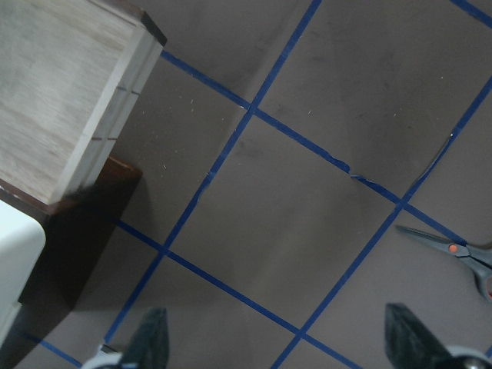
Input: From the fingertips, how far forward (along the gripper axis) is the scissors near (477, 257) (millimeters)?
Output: around 313 millimeters
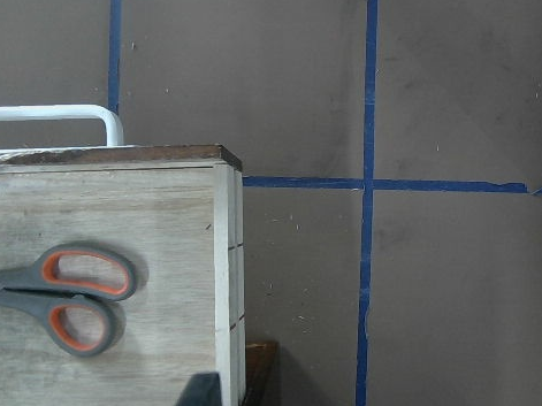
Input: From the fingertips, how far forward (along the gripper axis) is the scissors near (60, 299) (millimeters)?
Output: around 212 millimeters
